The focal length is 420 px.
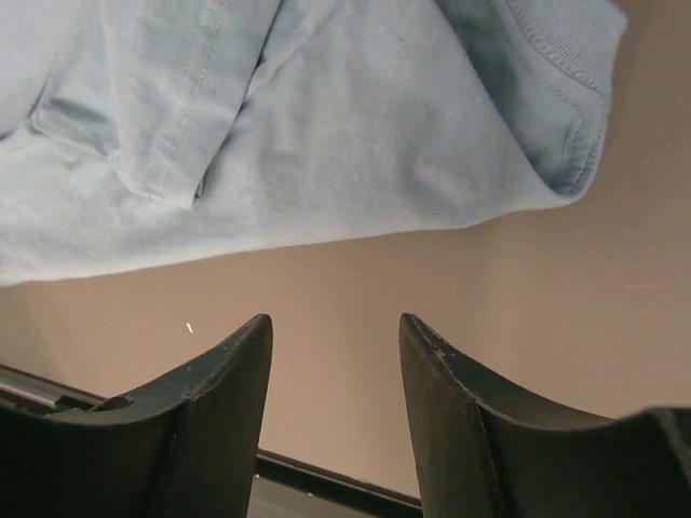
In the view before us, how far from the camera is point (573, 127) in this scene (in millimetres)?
150

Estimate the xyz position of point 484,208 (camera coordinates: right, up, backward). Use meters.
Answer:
(0.057, 0.022, -0.173)

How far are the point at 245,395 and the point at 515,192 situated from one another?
125 millimetres

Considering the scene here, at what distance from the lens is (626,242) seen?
0.166 m

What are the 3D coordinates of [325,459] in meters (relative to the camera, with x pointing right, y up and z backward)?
(-0.015, -0.151, -0.323)

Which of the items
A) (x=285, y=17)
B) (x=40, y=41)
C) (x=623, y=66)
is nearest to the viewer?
(x=623, y=66)

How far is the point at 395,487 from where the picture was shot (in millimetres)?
307

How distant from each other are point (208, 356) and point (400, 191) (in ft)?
0.360

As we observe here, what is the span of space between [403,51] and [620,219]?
10.6 cm

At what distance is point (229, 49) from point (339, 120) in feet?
0.191

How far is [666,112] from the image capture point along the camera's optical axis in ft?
0.465

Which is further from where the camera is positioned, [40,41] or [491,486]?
[40,41]

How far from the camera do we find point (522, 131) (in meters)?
0.158

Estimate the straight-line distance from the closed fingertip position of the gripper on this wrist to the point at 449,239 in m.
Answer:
0.076

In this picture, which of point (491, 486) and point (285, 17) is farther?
point (285, 17)

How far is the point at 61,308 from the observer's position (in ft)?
1.196

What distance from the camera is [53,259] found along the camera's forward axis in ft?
0.984

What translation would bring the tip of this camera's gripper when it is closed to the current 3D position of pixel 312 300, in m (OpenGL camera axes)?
(-0.015, -0.002, -0.098)

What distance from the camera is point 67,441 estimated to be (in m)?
0.042

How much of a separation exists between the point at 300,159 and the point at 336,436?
0.677 feet

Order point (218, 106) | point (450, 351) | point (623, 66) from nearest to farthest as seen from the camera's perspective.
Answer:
point (450, 351) < point (623, 66) < point (218, 106)

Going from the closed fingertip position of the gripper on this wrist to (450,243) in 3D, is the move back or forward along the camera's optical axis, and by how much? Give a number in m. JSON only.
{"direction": "forward", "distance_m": 0.047}

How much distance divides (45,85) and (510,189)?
256 millimetres

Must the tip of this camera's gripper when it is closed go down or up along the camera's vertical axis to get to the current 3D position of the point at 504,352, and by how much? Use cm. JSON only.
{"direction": "down", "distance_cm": 2.5}

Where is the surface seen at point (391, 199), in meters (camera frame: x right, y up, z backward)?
(0.020, 0.027, -0.182)

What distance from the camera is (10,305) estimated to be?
400mm

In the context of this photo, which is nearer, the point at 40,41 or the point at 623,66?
the point at 623,66
